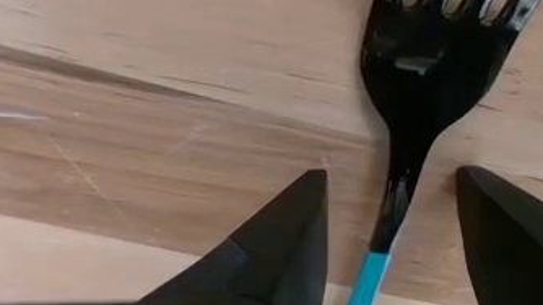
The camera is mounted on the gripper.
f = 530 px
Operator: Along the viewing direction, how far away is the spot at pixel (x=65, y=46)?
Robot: 99 millimeters
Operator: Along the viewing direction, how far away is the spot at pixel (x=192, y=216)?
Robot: 122 millimeters
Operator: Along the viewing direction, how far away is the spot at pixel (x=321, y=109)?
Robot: 101 millimeters
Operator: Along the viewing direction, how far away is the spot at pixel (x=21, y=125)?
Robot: 111 millimeters
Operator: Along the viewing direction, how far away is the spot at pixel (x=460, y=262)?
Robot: 122 millimeters
